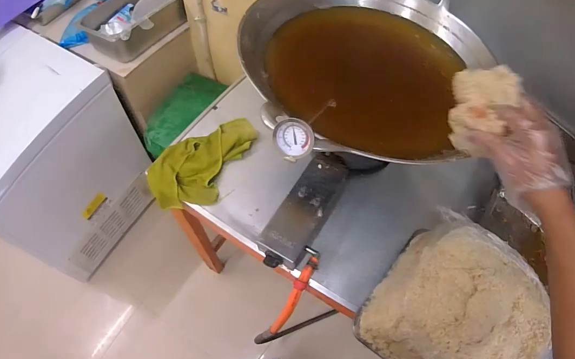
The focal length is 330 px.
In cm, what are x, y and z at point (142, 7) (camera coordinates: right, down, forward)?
(-60.1, -72.0, 115.9)

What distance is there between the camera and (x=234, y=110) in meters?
0.863

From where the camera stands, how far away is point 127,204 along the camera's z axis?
4.383 feet

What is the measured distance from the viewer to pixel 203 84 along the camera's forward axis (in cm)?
147.2

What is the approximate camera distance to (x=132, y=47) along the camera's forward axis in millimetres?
1029

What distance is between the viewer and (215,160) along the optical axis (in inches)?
29.07

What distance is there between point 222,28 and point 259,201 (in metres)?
0.709

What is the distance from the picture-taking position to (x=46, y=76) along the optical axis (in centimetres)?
96.6

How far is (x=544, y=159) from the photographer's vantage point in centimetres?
27.8

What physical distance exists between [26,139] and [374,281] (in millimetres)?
1092

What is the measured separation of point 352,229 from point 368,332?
0.816ft

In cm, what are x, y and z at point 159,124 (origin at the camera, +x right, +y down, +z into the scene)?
(-45.6, -19.8, 112.5)

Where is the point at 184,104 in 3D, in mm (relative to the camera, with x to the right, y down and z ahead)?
(-408, -299, 1264)

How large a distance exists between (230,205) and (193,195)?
9.0 centimetres

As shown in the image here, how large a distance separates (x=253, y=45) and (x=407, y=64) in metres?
0.393

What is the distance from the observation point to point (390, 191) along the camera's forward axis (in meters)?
0.767

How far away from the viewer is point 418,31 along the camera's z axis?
0.724 meters

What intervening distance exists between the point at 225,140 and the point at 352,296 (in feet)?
1.484
